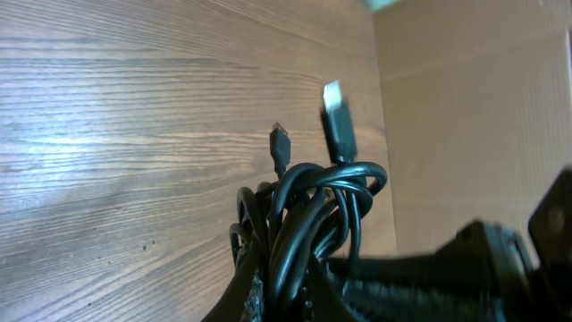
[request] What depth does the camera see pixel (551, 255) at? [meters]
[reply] It's 0.120 meters away.
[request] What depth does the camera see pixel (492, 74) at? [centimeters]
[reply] Looks like 70.7 centimeters.
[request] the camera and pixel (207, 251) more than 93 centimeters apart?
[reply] No
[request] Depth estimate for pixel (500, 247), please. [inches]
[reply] Somewhere near 5.7 inches.
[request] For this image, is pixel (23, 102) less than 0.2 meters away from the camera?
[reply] No
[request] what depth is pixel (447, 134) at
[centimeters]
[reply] Estimated at 78.7 centimeters.
